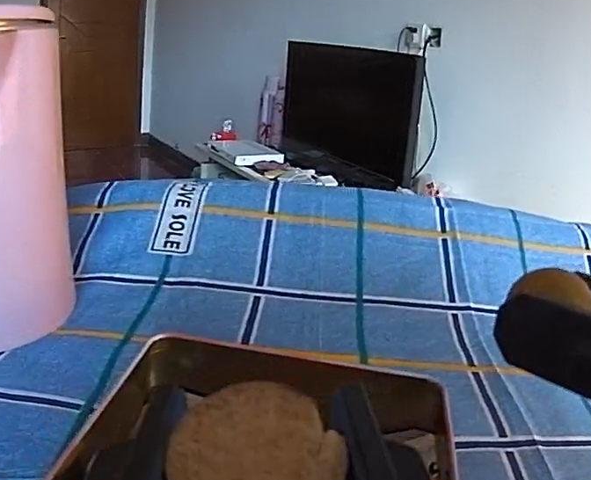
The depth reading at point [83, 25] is 3.83 m.
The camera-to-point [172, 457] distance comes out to 0.09 m.
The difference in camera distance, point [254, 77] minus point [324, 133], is 0.76 m.
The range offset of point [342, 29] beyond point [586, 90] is 0.86 m.
